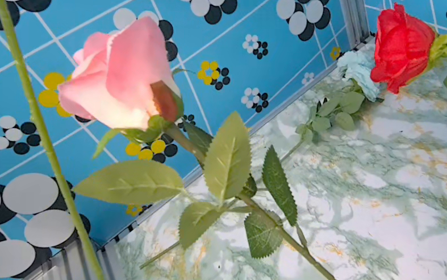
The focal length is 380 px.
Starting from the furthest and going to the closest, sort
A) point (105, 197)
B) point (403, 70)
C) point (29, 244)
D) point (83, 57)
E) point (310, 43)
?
point (310, 43), point (29, 244), point (403, 70), point (105, 197), point (83, 57)

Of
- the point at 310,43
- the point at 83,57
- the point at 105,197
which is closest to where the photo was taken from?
the point at 83,57

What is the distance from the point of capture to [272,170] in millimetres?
229

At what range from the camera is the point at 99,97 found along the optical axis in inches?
8.52

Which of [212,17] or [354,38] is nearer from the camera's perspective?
[212,17]

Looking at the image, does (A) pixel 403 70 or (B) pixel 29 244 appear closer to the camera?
(A) pixel 403 70

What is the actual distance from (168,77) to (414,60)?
0.226 metres

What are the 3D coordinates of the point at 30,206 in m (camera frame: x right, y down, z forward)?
(-0.327, 0.108, 0.745)

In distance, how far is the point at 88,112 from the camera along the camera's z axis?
225 millimetres

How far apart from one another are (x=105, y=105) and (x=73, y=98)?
0.016 meters

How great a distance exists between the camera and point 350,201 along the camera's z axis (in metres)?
0.583

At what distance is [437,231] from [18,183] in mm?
676

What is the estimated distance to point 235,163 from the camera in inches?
8.97

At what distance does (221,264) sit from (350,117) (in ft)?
1.096

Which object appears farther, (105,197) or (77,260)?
(77,260)

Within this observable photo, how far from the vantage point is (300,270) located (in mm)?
543

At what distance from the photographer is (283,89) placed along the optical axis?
2.873 ft

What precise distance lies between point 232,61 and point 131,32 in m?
0.583

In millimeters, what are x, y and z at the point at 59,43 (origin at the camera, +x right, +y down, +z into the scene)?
(-238, -135, 634)

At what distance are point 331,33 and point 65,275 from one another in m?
0.713

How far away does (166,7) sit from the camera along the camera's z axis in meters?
0.677

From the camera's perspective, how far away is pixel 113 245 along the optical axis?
74.4cm

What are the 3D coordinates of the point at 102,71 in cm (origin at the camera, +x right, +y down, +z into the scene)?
(-6.0, -3.4, 21.5)
